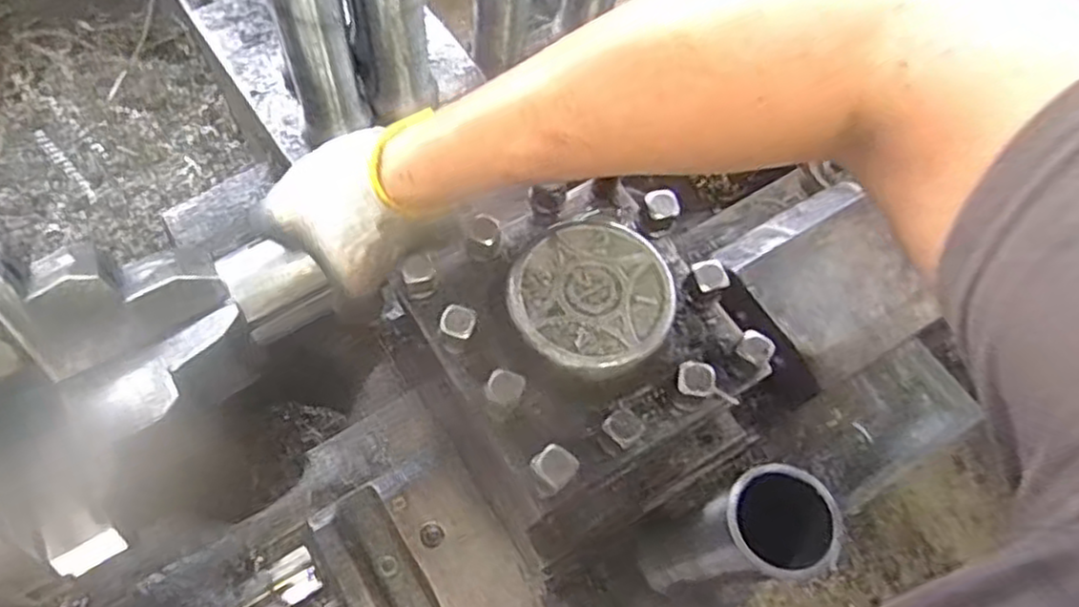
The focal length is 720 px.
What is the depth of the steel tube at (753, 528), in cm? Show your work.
Edge pixels: (637, 551), (843, 532)
True size ≈ 11.8 cm
Size in pixels = √((843 − 637)² + (551 − 532)²) = 207 px
Distance from the camera = focal length × true size ÷ size in pixels = 720 × 11.8 ÷ 207 = 41.0 cm
